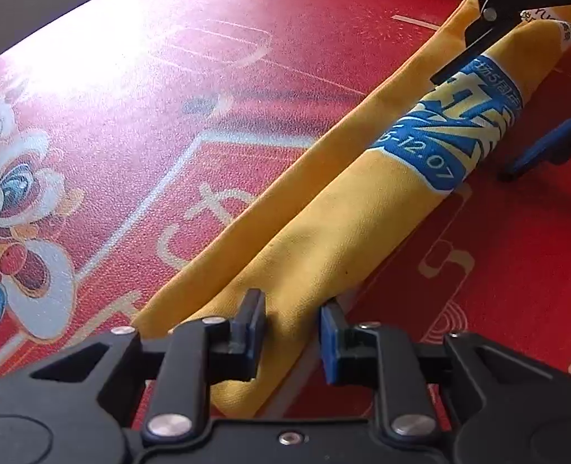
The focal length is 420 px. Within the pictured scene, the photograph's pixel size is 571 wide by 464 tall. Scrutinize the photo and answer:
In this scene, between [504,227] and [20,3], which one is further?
[20,3]

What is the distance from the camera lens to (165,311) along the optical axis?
17.8cm

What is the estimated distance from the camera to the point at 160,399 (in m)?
0.071

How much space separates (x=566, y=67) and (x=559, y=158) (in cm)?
16.1

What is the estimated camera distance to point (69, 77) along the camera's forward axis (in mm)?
397

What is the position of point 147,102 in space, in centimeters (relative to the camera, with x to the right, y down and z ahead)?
(-11.7, -10.9, 32.8)

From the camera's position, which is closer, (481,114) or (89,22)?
(481,114)

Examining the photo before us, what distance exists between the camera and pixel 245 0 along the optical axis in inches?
17.71

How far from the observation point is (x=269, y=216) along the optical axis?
0.202 metres

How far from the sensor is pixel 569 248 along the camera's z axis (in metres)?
0.183

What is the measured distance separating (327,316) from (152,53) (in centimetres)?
36.5

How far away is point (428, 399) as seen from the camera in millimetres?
70

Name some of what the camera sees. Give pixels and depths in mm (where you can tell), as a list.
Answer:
- blue printed band (446, 132)
- yellow shopping bag (346, 199): 183 mm

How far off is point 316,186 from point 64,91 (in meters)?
0.324

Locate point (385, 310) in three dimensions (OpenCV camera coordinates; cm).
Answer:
(4.5, 3.6, 18.3)

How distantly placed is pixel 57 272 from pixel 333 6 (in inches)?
14.73

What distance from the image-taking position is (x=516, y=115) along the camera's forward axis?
21.5cm

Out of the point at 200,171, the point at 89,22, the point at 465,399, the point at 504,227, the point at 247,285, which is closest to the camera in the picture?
the point at 465,399
